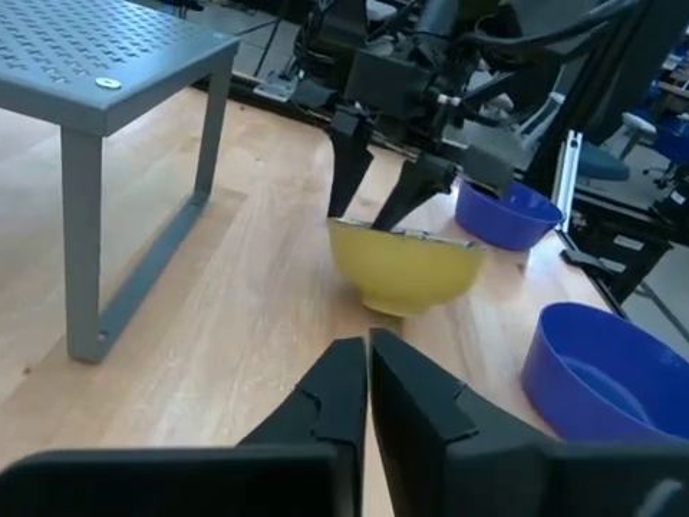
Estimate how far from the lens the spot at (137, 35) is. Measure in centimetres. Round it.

26

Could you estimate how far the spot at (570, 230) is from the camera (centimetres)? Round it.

77

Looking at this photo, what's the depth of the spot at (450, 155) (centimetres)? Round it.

33

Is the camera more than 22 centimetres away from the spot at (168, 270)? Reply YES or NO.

YES

